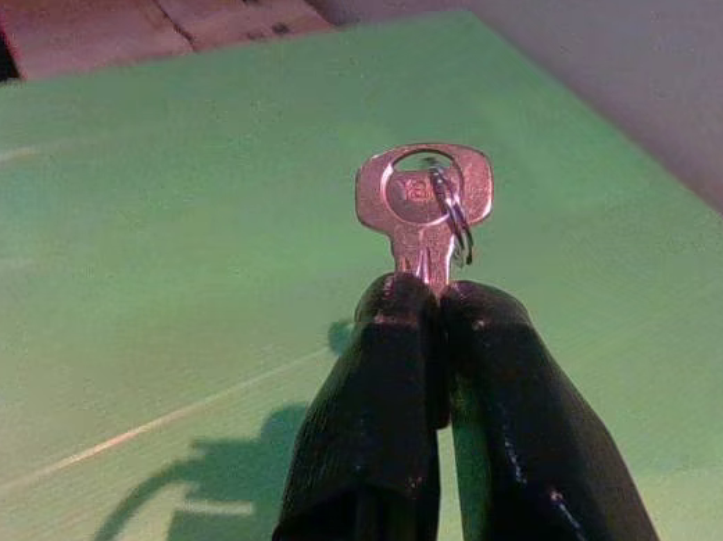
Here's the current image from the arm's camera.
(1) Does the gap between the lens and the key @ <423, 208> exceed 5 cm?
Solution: yes
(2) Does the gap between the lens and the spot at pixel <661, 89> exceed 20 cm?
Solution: yes
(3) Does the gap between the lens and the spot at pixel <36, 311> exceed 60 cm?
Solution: no
